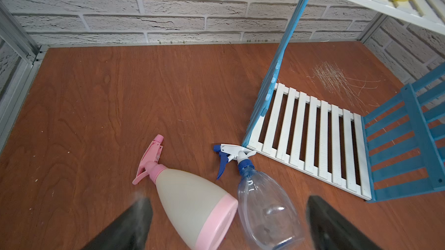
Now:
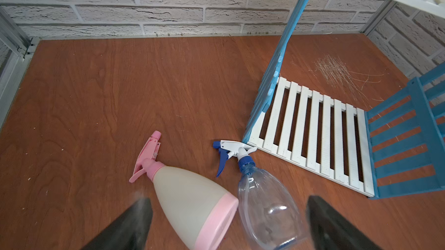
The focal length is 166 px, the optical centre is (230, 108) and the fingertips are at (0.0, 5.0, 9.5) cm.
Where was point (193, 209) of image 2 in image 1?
[194, 209]
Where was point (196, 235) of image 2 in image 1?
[196, 235]
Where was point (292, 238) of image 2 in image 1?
[290, 238]
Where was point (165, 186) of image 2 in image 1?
[167, 187]
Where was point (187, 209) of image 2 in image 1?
[188, 210]
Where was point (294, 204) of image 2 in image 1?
[292, 206]
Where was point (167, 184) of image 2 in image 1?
[169, 185]
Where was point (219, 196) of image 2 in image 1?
[219, 197]
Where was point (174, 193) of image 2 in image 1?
[176, 194]
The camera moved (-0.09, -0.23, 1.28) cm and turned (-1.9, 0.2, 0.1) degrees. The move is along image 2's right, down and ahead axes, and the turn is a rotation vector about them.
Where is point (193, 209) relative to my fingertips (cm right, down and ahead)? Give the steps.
Match in image 1: (194, 209)
Lens distortion: small
Without the rotation = (194, 209) rotated by (1.9, -0.2, -0.1) degrees = (194, 202)
Disparity in y = 202 − 209 = -7 px, too small to triangulate
Depth ≈ 21.9 cm
Right of the camera ≈ -4.9 cm
Down from the camera ≈ 12.4 cm
Offset = (right, down, depth) − fingertips = (-4.9, 12.4, 21.9) − (0.0, 5.0, 9.5) = (-4.9, 7.4, 12.4) cm
Between the fingers? no
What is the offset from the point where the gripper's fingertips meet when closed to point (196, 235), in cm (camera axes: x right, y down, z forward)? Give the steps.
Match in image 1: (196, 235)
Lens distortion: small
Without the rotation = (196, 235) rotated by (1.9, -0.2, -0.1) degrees = (196, 227)
Disparity in y = 227 − 235 = -8 px, too small to triangulate
Depth ≈ 20.4 cm
Right of the camera ≈ -4.2 cm
Down from the camera ≈ 14.6 cm
Offset = (right, down, depth) − fingertips = (-4.2, 14.6, 20.4) − (0.0, 5.0, 9.5) = (-4.2, 9.6, 10.9) cm
Between the fingers? no
